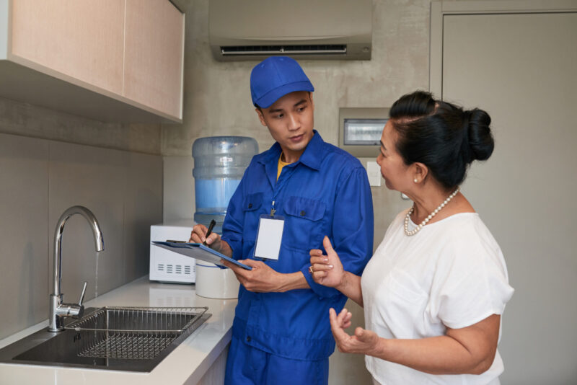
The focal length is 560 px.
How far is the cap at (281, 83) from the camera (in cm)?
157.0
